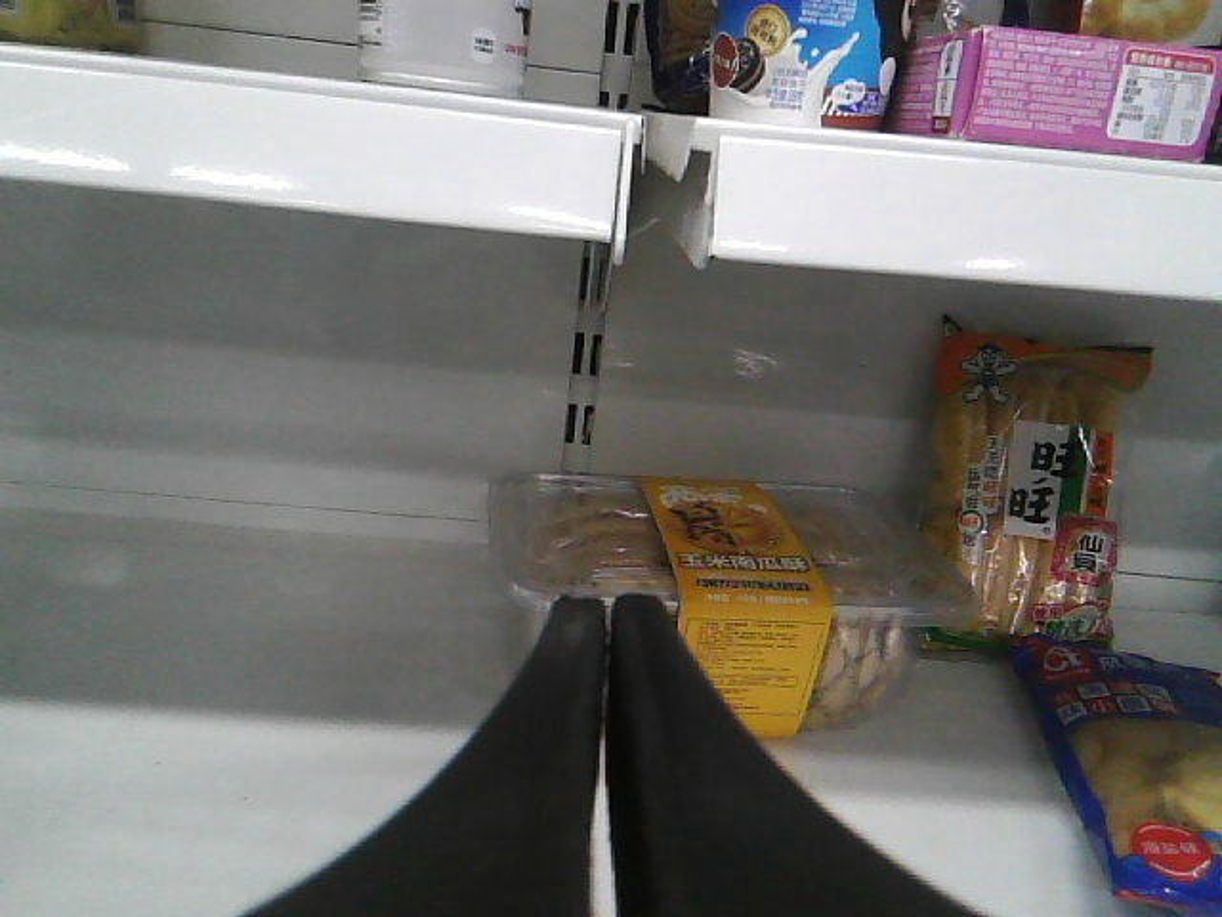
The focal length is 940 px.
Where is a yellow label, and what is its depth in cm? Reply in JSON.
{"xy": [753, 591], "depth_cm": 46.1}
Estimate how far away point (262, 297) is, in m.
0.611
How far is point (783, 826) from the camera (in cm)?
7.0
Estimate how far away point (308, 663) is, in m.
0.519
